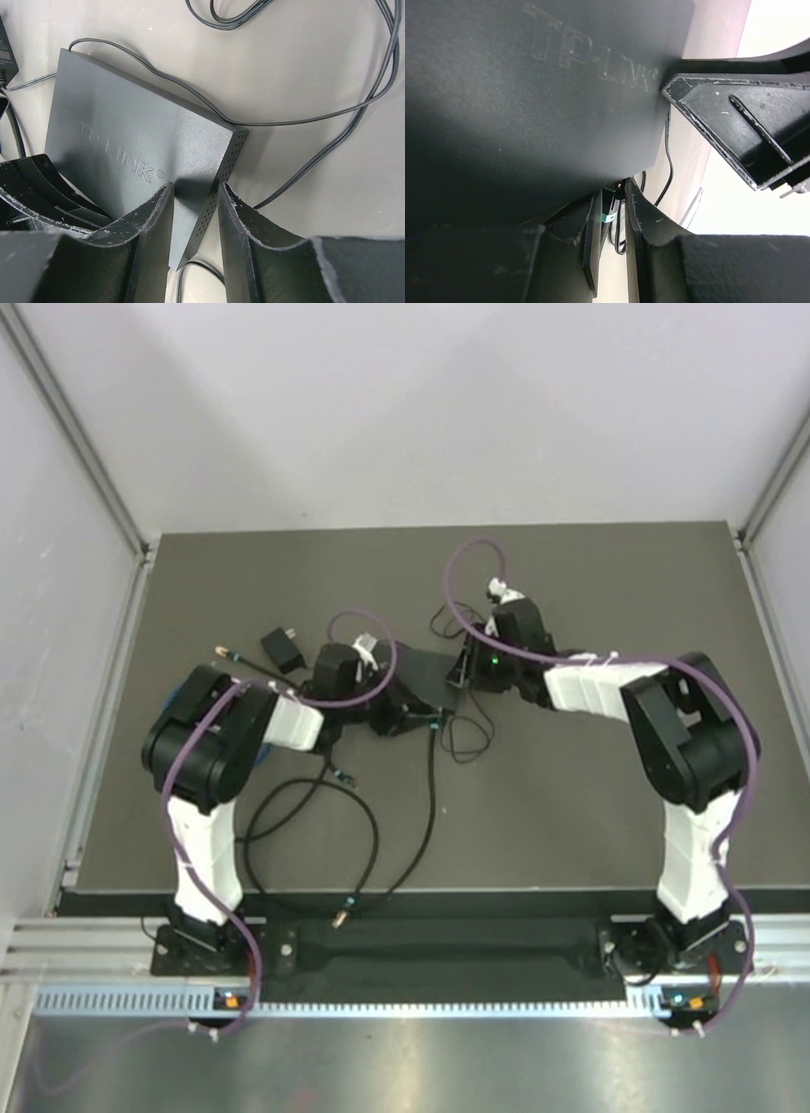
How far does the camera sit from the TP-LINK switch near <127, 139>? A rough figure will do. 17 cm.
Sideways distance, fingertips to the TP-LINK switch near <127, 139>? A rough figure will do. 5 cm left.
